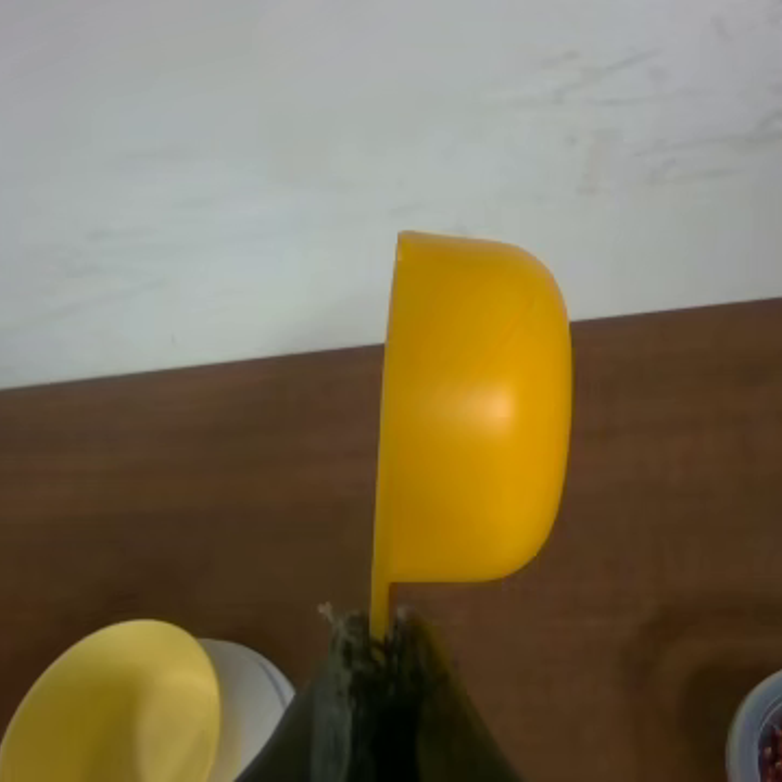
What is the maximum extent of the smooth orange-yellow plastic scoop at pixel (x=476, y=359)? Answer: 0.053 m.
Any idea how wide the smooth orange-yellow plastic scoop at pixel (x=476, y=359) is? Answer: 0.027 m.
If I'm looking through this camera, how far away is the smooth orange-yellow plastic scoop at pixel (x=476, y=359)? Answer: 0.098 m.
